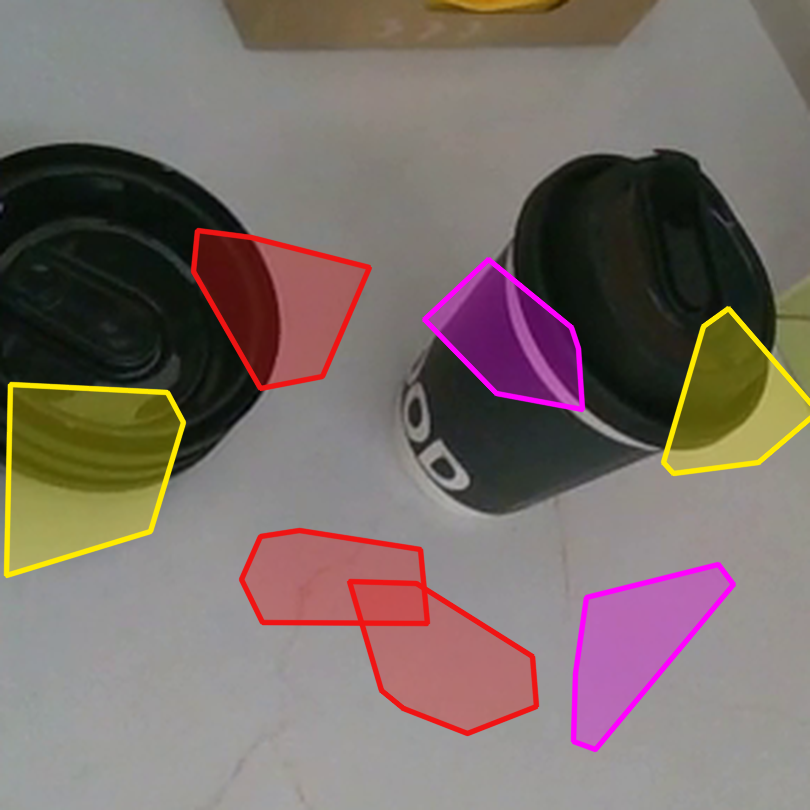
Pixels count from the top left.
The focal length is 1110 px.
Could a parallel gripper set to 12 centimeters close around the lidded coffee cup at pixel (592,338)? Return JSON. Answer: {"value": true}
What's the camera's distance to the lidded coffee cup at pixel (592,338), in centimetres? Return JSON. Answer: {"value_cm": 29.2}
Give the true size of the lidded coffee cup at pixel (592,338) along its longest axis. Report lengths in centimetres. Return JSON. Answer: {"value_cm": 11.6}
